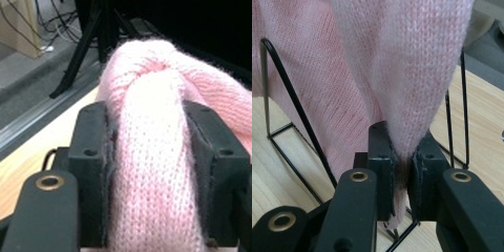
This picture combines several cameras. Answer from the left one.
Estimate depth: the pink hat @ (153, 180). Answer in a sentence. The depth is 8 centimeters.
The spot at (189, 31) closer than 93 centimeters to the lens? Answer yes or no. no
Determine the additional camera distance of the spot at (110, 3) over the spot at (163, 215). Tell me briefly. 133 centimeters more distance.
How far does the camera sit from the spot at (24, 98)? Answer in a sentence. I'd estimate 147 centimeters.
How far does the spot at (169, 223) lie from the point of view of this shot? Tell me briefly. 8 centimeters or so.
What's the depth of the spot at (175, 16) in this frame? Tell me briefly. 154 centimeters from the camera.
